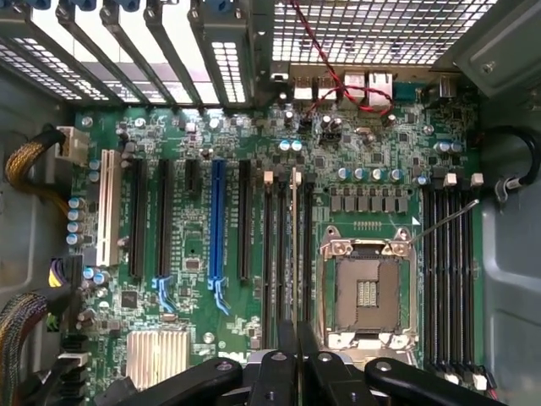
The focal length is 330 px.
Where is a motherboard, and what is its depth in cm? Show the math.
Pixel: (221, 224)
Edge pixels: (72, 252), (479, 225)
Apparent span = sqrt((479 - 72)^2 + (252 - 225)^2) = 408 px
Actual span ≈ 31.8 cm
Depth = focal length * actual span / apparent span = 330 * 31.8 / 408 = 25.7 cm
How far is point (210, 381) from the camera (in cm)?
9.1
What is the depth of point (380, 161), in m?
0.263
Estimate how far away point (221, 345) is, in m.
0.252
